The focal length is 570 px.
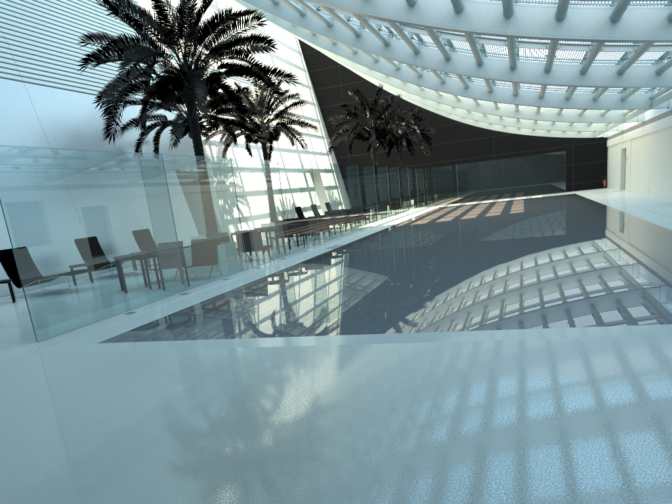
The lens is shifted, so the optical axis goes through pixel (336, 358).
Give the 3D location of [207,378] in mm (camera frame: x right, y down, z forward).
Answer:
(-1218, 194, 5404)

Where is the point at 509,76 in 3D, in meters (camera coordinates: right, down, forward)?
(5.04, -8.19, 16.61)

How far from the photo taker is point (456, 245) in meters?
14.8

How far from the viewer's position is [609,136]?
36.7 m

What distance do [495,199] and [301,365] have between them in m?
37.7

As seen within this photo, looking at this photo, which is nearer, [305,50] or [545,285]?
[545,285]

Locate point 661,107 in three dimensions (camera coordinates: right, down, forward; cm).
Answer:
(1183, -912, 2078)

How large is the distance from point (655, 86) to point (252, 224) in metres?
11.7

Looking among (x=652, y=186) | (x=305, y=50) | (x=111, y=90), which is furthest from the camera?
(x=305, y=50)

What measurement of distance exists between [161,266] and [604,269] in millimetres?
7750

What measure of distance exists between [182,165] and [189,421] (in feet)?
28.5

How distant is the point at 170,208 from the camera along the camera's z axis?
36.7ft

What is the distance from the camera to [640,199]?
23143 mm

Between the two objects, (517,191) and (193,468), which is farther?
(517,191)

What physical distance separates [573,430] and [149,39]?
13.1m

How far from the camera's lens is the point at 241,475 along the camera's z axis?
3389 mm

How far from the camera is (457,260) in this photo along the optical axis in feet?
38.7

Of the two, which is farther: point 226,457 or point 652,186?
point 652,186

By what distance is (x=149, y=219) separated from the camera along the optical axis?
1052 centimetres

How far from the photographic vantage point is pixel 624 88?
20938 mm

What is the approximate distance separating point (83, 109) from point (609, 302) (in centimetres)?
1825

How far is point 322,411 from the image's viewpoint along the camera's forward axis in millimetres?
4258

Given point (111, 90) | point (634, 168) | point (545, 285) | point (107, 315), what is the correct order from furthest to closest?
point (634, 168)
point (111, 90)
point (107, 315)
point (545, 285)
